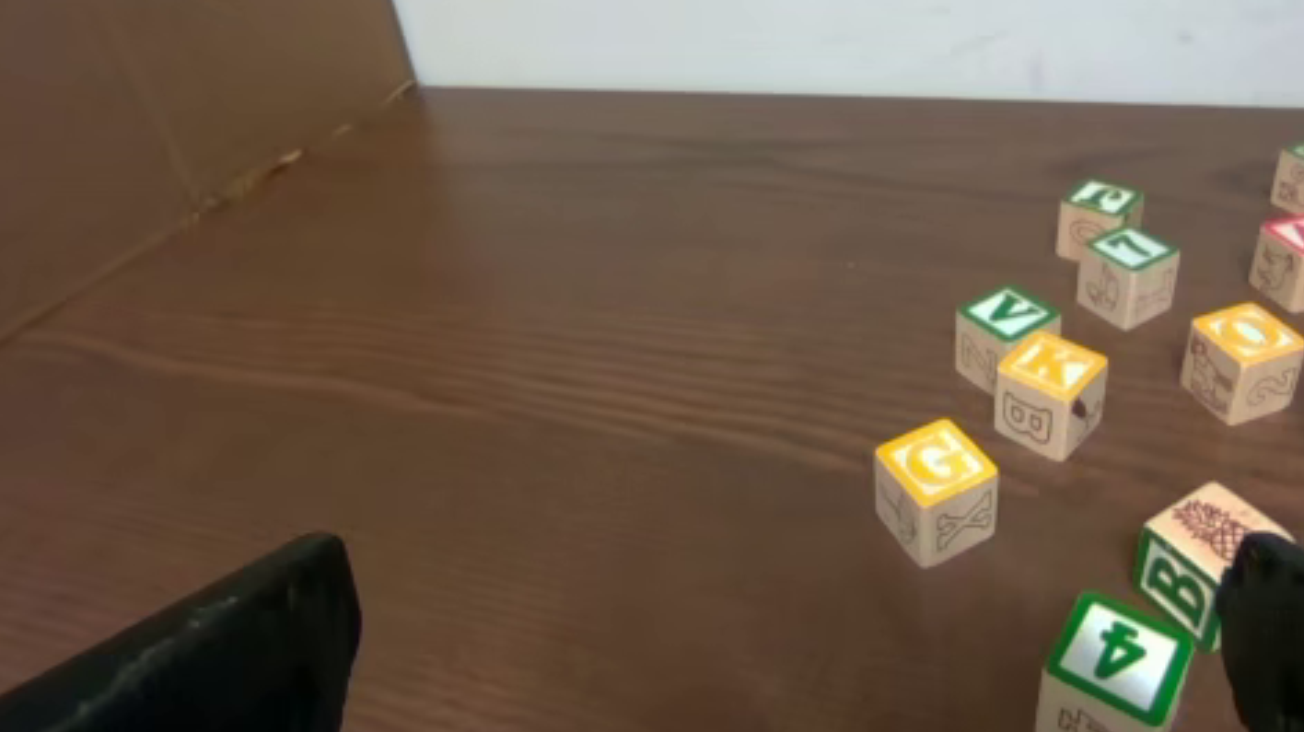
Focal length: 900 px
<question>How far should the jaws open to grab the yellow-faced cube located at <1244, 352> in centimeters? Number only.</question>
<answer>4.4</answer>
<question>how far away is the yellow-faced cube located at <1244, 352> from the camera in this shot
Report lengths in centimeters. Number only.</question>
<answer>32.2</answer>
